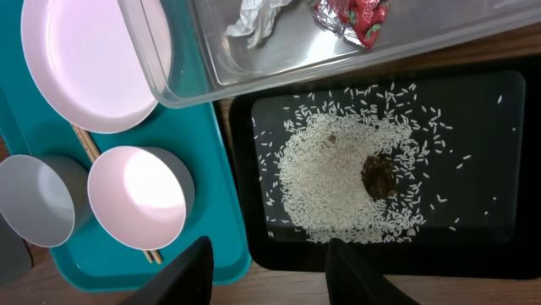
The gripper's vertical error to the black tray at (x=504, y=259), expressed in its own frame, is 128 millimeters down.
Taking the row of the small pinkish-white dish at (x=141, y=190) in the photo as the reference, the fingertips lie below it.
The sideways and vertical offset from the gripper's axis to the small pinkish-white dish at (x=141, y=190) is 158 millimeters left and 113 millimeters down.
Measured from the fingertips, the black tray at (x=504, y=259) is 284 millimeters away.
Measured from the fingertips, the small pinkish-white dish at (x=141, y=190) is 289 millimeters away.
